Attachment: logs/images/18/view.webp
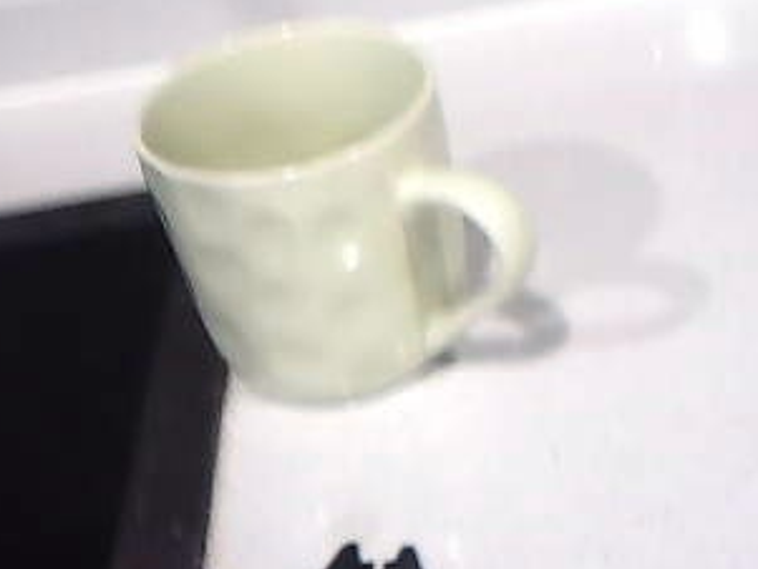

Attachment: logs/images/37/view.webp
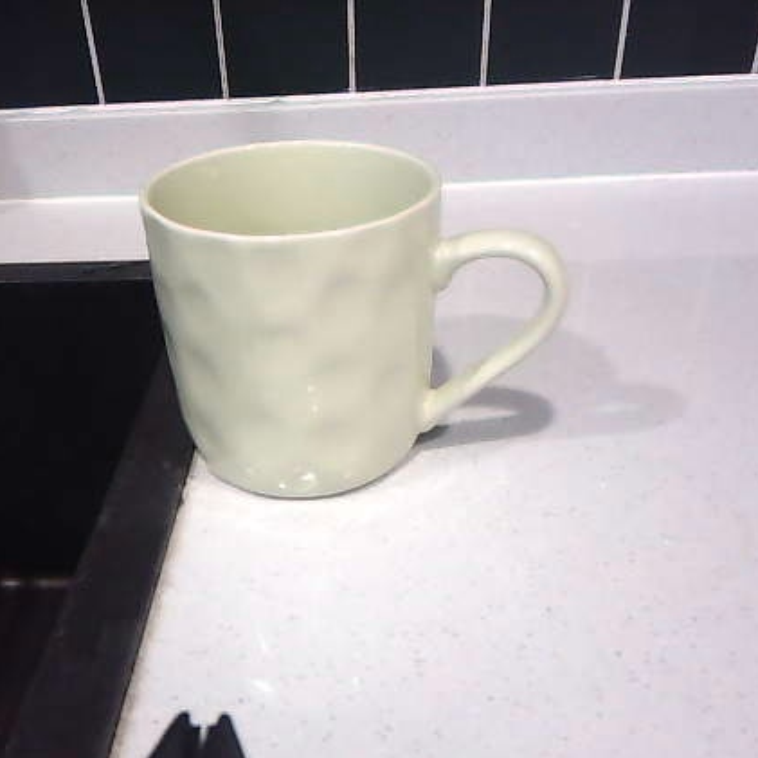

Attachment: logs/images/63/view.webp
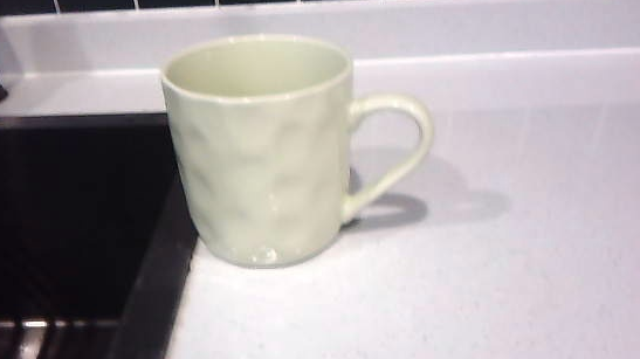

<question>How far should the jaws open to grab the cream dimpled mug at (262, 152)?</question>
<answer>12 cm.</answer>
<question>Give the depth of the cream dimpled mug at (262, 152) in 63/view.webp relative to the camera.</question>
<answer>23 cm.</answer>
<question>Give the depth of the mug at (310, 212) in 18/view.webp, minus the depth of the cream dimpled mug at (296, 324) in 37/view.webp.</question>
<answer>8 cm.</answer>
